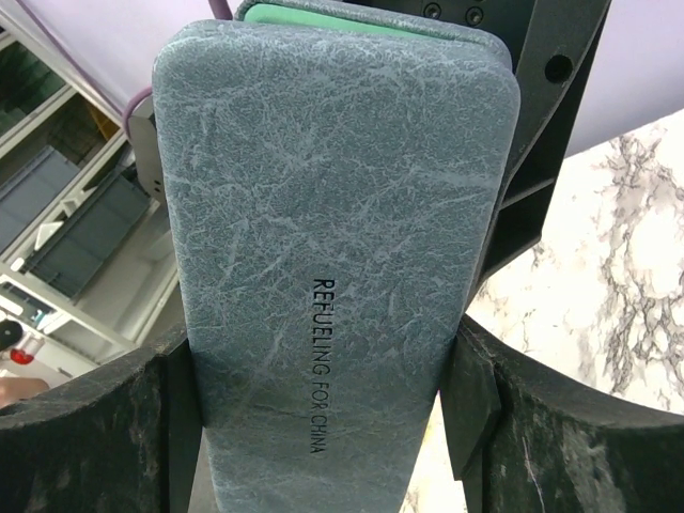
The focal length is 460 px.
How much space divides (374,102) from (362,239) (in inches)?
1.09

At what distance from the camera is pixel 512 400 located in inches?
3.26

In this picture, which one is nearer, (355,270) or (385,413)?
(355,270)

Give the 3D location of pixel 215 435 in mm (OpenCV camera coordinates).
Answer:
(-36, 51, 131)

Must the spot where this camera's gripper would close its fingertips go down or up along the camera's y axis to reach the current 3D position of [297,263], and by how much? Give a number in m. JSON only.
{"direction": "up", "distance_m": 0.018}

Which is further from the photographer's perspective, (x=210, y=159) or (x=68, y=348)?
(x=68, y=348)

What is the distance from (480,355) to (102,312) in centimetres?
251.2

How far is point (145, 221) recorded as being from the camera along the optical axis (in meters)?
2.450

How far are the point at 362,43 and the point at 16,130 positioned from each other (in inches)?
96.31

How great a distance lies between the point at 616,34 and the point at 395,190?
2.051 feet

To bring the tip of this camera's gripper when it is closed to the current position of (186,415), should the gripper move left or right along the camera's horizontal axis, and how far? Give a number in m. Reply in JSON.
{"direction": "left", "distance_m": 0.033}

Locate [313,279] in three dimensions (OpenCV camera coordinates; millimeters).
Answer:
(-6, 5, 100)

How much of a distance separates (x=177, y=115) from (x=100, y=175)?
2524 millimetres

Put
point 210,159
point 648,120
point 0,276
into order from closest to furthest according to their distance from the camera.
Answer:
1. point 210,159
2. point 648,120
3. point 0,276

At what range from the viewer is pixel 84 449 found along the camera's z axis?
2.77 inches

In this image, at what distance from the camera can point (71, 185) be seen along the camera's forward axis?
213.1cm

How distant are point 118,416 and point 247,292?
3.5cm

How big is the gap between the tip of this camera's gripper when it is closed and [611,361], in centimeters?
38.6

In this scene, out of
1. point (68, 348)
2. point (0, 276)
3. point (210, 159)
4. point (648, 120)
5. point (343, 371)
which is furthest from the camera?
point (68, 348)

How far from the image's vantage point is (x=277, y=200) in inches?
3.54

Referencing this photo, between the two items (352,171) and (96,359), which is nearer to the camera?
(352,171)

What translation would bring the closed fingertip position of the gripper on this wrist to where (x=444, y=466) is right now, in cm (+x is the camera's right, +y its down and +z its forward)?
(11.1, 19.9, 32.7)

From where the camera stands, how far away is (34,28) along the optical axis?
2.331 ft

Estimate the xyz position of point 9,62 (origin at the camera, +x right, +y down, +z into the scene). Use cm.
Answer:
(-150.0, -87.4, 208.6)

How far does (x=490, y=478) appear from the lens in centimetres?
9.5

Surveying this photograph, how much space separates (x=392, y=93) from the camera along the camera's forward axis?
7.8 centimetres

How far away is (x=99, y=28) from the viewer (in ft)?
2.291
